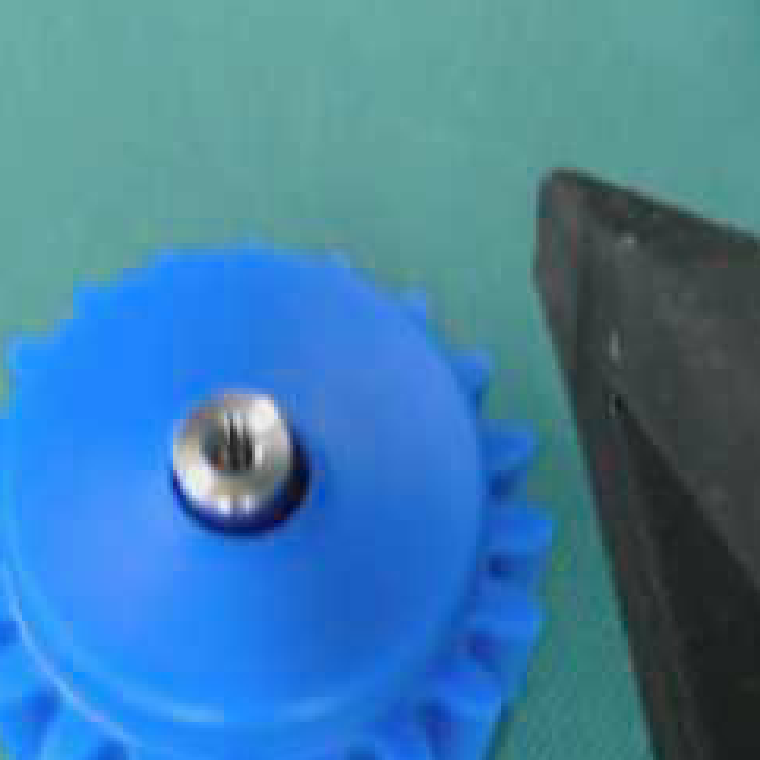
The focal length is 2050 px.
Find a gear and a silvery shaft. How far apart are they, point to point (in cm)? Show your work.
Gear: at (241, 641), depth ≈ 19.4 cm
Silvery shaft: at (234, 455), depth ≈ 20.0 cm
Difference in the image plane ≈ 1.7 cm
Depth difference = 20.0 - 19.4 = 0.6 cm
Total distance = √(difference in the image plane² + depth difference²) = √(1.7² + 0.6²) = 1.8 cm
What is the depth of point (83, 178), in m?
0.267
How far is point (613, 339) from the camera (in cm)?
14.7
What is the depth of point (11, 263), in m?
0.261
